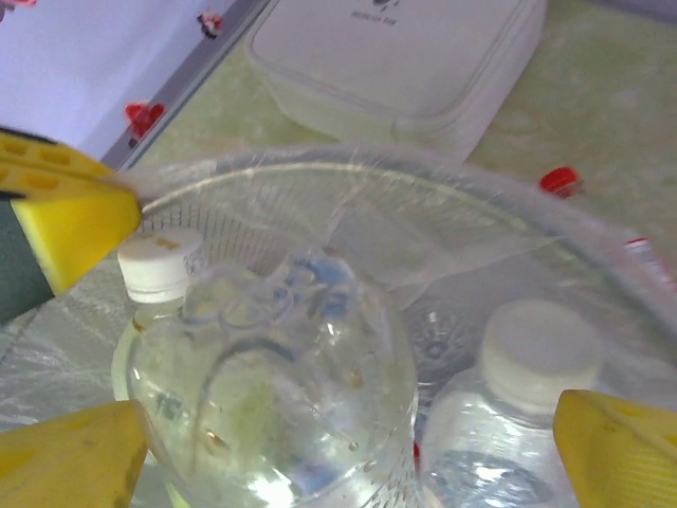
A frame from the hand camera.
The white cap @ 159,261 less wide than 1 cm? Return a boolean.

false

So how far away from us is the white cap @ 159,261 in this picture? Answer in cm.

14.1

